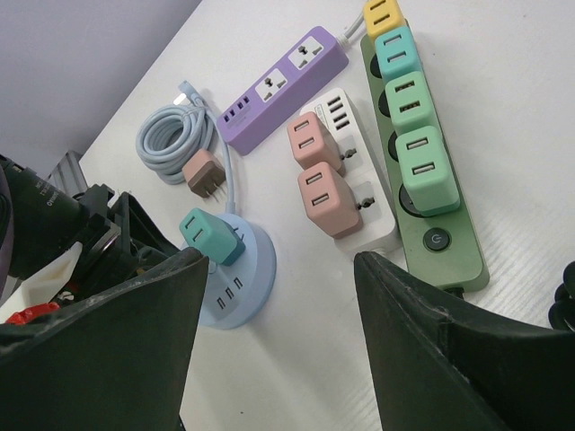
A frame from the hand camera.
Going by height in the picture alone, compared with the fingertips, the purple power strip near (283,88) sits higher.
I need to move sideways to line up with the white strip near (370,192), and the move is 6.7 cm to the right.
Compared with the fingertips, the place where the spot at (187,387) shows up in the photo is lower.
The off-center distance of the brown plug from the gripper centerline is 8.7 cm to the left.
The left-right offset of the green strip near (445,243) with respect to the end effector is 10.4 cm to the right.
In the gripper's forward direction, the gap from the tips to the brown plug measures 20.3 cm.
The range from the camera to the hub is 30.3 cm.
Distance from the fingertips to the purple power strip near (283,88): 26.5 cm.
